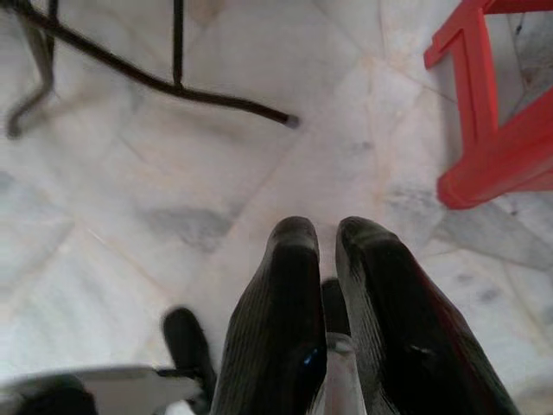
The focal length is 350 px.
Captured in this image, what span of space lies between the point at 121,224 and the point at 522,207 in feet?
2.428

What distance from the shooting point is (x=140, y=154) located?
706 mm

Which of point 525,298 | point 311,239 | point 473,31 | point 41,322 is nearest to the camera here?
point 311,239

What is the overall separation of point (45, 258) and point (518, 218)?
0.890 meters

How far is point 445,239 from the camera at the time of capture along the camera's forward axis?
2.028 ft

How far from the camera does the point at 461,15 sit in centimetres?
55.0

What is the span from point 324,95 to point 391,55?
0.153 metres

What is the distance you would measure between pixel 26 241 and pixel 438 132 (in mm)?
836

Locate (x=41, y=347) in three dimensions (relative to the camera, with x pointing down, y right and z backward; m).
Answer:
(0.274, -0.448, -0.660)

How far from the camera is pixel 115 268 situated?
67.1 centimetres

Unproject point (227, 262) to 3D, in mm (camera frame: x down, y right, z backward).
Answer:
(111, -93, -648)

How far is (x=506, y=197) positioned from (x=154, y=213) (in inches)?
25.58

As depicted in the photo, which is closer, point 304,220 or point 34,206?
point 304,220

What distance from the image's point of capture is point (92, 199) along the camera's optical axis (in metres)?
0.702

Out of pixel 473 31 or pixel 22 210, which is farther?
pixel 22 210

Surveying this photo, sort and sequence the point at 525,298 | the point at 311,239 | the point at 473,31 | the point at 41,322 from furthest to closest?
1. the point at 41,322
2. the point at 525,298
3. the point at 473,31
4. the point at 311,239

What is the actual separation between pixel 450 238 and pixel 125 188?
2.036ft

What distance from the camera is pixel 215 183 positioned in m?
0.675

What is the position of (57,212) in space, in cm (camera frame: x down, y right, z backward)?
(2.0, -44.9, -70.7)

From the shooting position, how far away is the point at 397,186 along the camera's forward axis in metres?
0.641

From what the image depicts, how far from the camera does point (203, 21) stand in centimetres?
76.4

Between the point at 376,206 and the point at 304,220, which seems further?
the point at 376,206

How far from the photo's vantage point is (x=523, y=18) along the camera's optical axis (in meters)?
0.680
